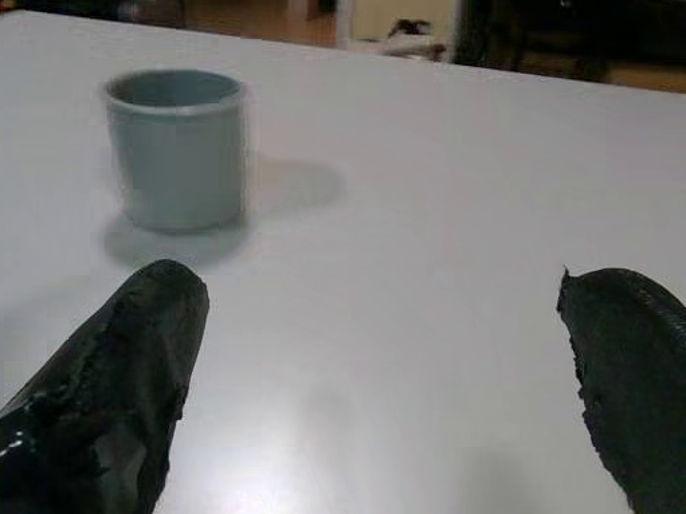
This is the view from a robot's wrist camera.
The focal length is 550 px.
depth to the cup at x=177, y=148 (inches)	11
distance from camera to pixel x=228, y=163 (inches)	12
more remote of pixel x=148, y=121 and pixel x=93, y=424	pixel x=148, y=121
